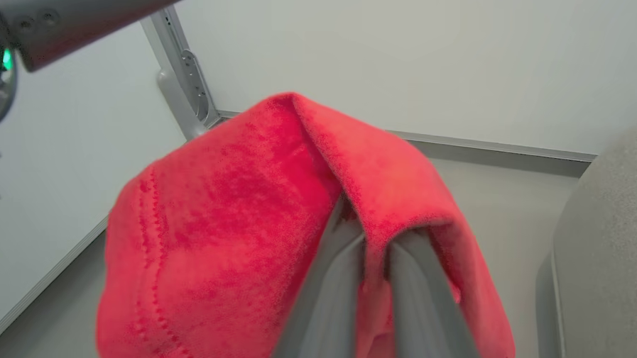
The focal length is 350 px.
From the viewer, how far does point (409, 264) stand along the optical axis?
0.071m

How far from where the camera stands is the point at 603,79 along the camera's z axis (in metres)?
0.508

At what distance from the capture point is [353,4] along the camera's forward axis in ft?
1.936

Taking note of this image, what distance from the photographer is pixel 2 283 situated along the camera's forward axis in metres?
0.543

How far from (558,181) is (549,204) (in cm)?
7.5

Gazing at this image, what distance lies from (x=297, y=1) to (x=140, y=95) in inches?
13.43

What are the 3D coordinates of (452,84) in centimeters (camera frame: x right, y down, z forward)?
(25.2, -17.7, 61.9)

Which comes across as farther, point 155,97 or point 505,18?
point 155,97

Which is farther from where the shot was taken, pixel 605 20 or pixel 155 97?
pixel 155 97

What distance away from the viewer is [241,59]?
0.766 metres

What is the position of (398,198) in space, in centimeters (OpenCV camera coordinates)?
(1.9, 0.5, 8.4)

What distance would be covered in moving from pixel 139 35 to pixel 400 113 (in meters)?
0.512

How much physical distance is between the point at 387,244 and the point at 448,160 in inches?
29.29

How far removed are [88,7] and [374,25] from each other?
0.565 m

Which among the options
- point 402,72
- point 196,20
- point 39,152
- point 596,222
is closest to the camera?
point 596,222

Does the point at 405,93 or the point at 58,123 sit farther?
the point at 405,93

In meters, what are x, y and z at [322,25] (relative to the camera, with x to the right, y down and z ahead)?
(0.008, -0.291, 0.639)

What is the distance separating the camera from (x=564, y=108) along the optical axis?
22.28 inches

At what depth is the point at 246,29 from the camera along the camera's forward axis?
2.323 feet

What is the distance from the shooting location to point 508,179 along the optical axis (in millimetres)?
694

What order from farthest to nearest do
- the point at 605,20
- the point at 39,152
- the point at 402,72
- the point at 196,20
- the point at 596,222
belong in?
the point at 196,20, the point at 402,72, the point at 39,152, the point at 605,20, the point at 596,222

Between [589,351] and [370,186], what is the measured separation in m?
0.343

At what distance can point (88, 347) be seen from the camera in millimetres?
589
